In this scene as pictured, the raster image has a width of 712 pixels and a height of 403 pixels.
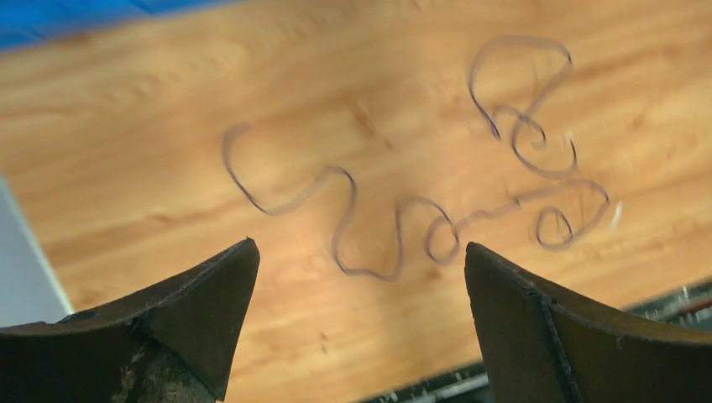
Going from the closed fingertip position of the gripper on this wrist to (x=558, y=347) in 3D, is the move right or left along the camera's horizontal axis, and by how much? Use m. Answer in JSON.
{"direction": "right", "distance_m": 0.044}

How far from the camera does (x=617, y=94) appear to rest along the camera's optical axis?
14.27 inches

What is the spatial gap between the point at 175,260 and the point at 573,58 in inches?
17.13

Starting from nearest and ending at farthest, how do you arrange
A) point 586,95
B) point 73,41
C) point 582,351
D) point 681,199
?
point 582,351 → point 73,41 → point 586,95 → point 681,199

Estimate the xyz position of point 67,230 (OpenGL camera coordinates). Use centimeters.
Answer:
(-27.6, -2.4, -33.5)

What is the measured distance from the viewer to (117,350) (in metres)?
0.06

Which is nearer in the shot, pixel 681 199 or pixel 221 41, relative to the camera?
pixel 221 41

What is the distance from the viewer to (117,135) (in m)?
0.32

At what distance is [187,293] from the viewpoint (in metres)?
0.09

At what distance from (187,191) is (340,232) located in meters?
0.15

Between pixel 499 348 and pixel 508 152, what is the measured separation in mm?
290

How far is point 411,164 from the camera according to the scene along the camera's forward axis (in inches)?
14.01

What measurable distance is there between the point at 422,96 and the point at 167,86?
0.761 feet

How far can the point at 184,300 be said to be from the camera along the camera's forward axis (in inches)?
3.43

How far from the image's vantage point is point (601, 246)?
395 millimetres

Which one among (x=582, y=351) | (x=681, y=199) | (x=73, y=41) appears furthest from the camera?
(x=681, y=199)

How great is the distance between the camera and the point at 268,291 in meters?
0.37

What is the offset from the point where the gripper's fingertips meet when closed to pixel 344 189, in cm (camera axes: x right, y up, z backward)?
(-1.6, 3.3, -20.5)

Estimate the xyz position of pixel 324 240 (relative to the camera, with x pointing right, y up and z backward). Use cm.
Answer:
(-3.8, -3.5, -36.2)

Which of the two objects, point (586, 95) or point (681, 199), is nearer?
point (586, 95)

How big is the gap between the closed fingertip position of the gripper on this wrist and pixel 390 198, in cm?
21.4

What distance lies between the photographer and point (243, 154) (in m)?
0.34

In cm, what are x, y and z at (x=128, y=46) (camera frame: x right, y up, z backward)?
(-20.2, 13.7, -31.1)

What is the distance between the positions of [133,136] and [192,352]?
11.89 inches

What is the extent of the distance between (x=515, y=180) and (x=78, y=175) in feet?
1.37

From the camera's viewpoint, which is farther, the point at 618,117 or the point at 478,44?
the point at 618,117

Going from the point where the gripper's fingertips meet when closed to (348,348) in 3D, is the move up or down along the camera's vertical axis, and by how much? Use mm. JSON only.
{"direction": "down", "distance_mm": 137}
